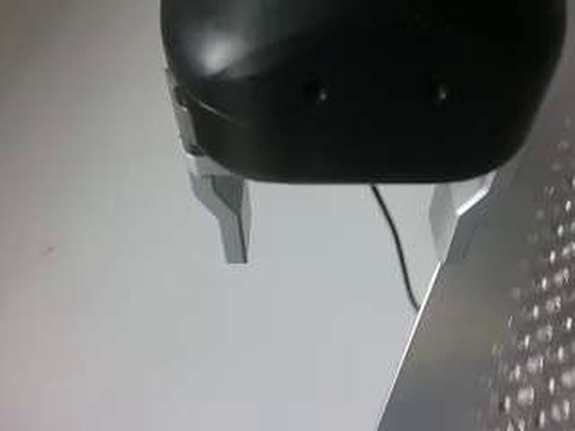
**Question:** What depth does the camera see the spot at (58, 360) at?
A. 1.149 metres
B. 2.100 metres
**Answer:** A

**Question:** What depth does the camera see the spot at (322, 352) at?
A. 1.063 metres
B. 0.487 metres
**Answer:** A

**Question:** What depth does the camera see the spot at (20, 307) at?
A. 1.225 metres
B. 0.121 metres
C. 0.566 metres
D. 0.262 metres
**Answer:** A

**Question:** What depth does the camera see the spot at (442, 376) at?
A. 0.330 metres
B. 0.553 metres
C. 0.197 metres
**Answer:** A

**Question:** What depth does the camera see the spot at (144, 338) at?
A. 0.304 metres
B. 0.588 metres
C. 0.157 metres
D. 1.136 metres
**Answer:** D

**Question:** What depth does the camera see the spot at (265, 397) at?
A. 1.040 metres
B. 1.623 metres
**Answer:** A

